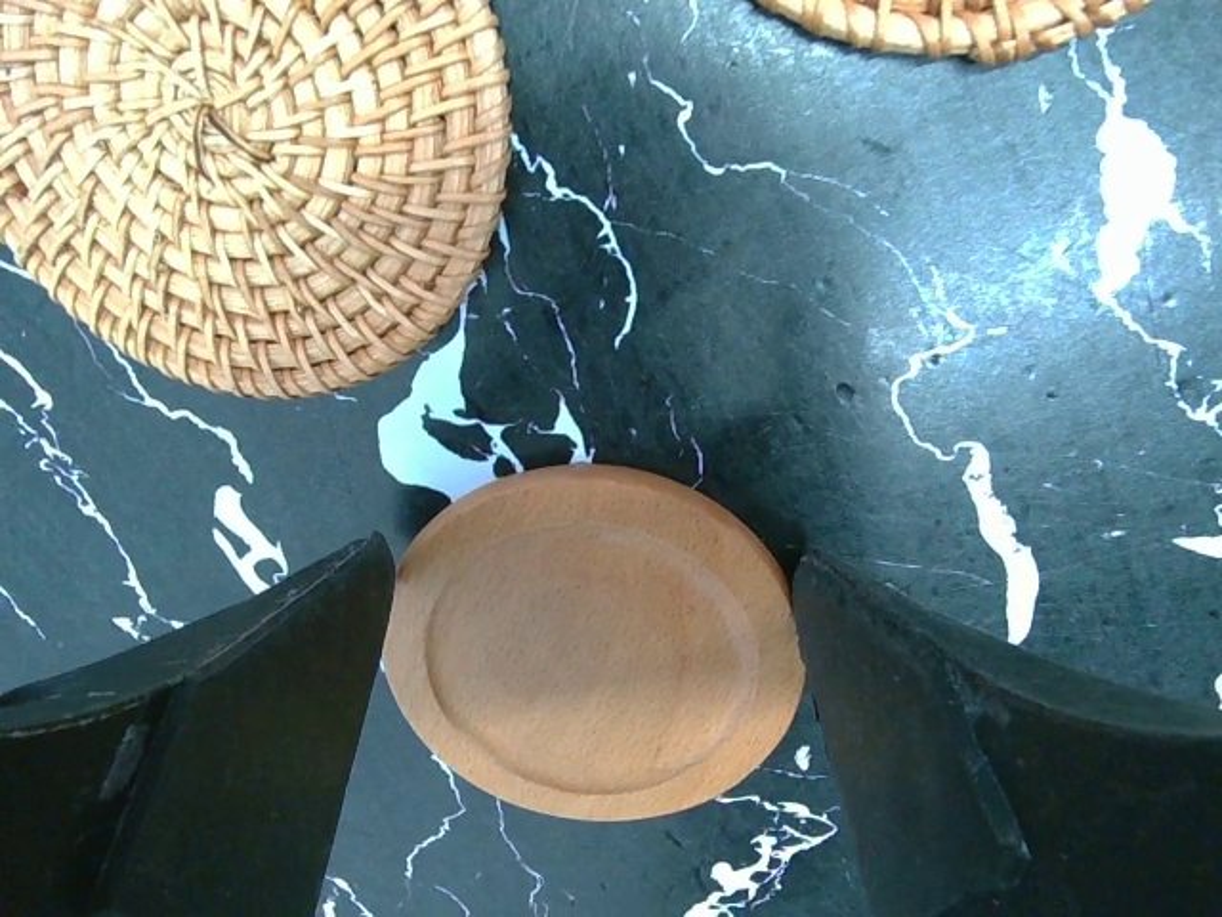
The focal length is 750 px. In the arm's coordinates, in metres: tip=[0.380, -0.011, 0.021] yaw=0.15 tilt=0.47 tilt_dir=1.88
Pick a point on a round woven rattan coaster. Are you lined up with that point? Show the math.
Round woven rattan coaster: pixel (986, 29)
Going straight down, the gripper lands at: (587, 558)
Error right in the image ≈ 0.057 m
Error up in the image ≈ 0.091 m
Image right, in the arm's axes = (cos(yaw), sin(yaw)) = (cos(0.15), sin(0.15)) = (0.989, 0.149)
Image up, in the arm's axes = (-sin(yaw), cos(yaw)) = (-0.149, 0.989)
Move = error right × image right + error up × image up = 0.057 × (0.989, 0.149) + 0.091 × (-0.149, 0.989) = (0.043, 0.098) m
New position = tip + move = (0.380, -0.011) + (0.043, 0.098) = (0.423, 0.087) m
Distance to move = √(0.043² + 0.098²) = 0.107 m
Lined up (within 0.02 m)? 0.107 ≥ 0.02, so no
